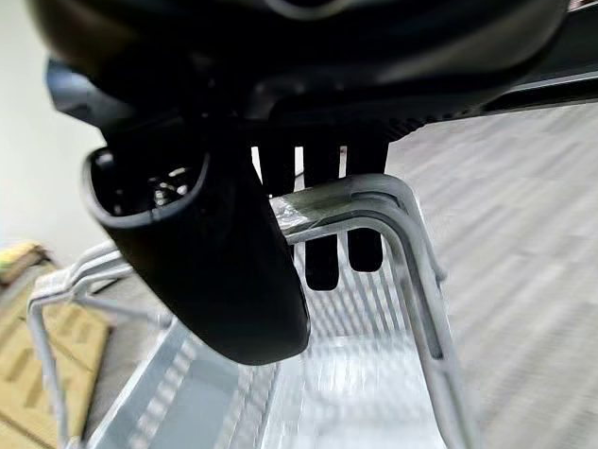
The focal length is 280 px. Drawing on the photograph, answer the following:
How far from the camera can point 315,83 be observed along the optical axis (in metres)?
0.050

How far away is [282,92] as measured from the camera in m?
0.051

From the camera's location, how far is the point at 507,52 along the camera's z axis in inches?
1.95

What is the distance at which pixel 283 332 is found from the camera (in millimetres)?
70

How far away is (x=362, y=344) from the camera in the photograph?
14.20 inches

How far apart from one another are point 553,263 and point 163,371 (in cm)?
106.7

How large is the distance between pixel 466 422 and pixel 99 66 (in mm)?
165

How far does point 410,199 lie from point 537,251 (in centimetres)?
109.6

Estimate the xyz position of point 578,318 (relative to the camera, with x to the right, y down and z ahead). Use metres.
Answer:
(0.677, 0.227, 0.685)

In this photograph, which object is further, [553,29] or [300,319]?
[300,319]

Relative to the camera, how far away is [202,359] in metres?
0.299

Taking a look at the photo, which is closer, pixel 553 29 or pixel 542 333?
pixel 553 29

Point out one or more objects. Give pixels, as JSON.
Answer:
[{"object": "basket handle", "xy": [374, 210]}]

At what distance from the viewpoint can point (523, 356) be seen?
665mm

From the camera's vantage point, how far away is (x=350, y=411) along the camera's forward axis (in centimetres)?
32.3

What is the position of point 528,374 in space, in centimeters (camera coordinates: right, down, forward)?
(51.0, 33.4, 62.7)

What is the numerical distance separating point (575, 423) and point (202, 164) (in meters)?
0.814

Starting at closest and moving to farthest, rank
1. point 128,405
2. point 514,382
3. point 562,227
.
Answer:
point 128,405 < point 514,382 < point 562,227
